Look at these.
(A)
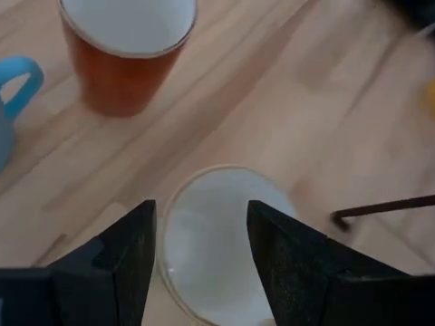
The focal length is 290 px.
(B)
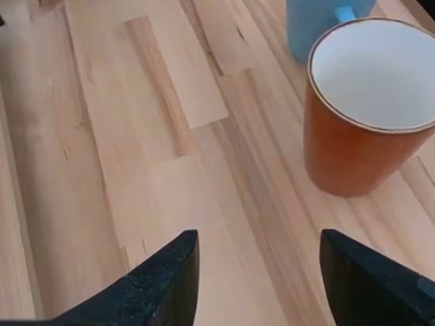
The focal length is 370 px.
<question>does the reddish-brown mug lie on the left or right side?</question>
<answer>right</answer>
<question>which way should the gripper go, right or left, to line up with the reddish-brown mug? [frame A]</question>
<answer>left</answer>
